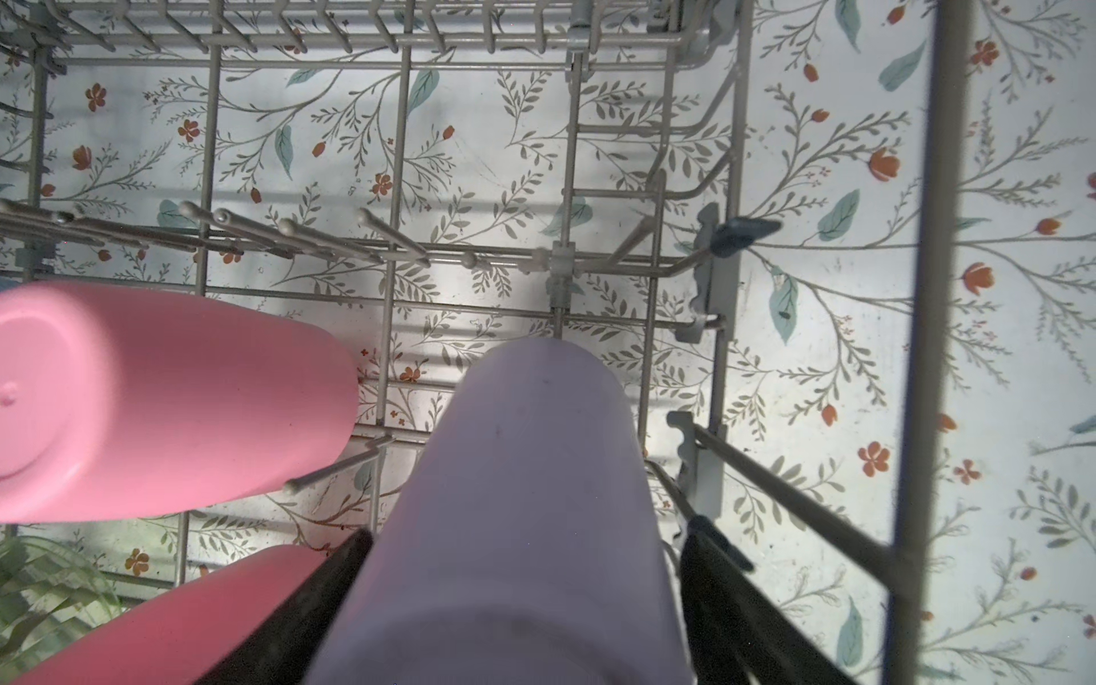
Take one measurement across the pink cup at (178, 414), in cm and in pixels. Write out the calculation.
Real size: about 6.9 cm
Edges: (178, 293), (178, 511)
Size in the image = 511 - 293 = 218 px
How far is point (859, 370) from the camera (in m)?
0.210
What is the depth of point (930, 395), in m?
0.061
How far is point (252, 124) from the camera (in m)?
0.247
